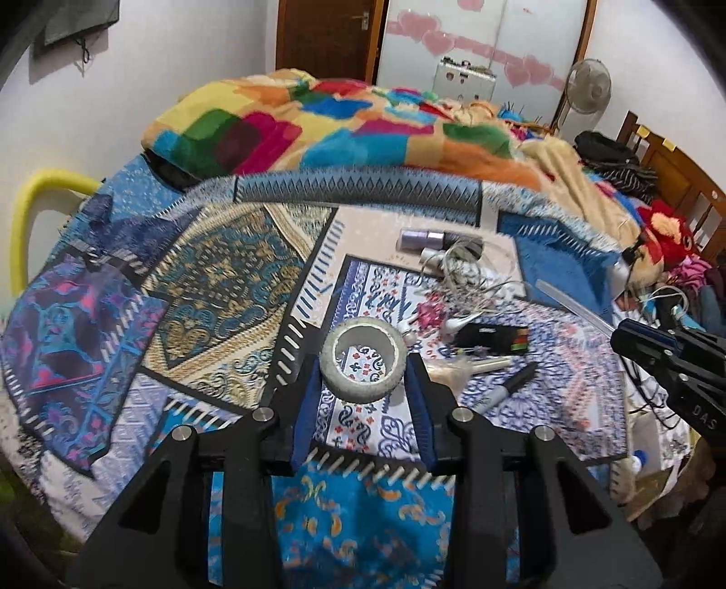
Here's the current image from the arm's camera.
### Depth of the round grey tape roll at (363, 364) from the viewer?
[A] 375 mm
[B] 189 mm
B

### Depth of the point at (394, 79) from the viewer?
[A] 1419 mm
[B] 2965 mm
A

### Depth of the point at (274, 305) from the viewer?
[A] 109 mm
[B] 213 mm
B

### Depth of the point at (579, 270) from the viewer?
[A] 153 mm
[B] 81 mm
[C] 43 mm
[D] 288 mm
D

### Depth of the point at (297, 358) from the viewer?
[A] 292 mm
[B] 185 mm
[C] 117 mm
B

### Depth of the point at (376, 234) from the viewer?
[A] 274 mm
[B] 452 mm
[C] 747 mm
A

